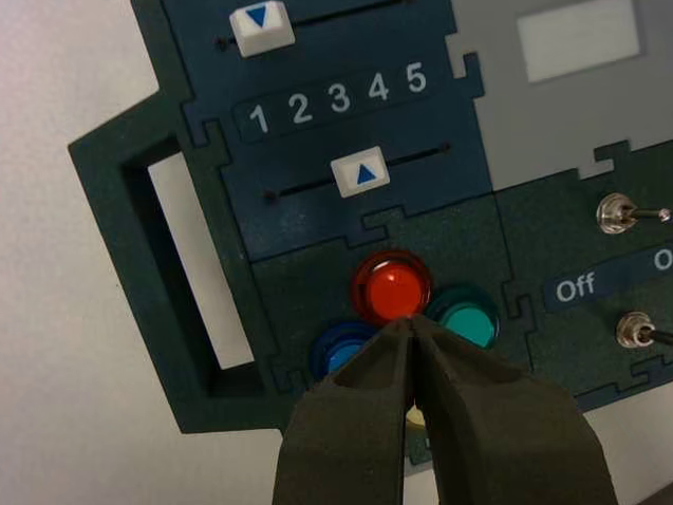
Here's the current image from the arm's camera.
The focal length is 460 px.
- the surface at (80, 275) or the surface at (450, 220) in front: surface at (450, 220)
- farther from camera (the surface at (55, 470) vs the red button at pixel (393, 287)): surface at (55, 470)
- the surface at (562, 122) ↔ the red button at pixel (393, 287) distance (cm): 9.5
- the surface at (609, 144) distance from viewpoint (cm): 17.6
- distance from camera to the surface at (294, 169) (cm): 17.1
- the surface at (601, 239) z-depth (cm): 18.2
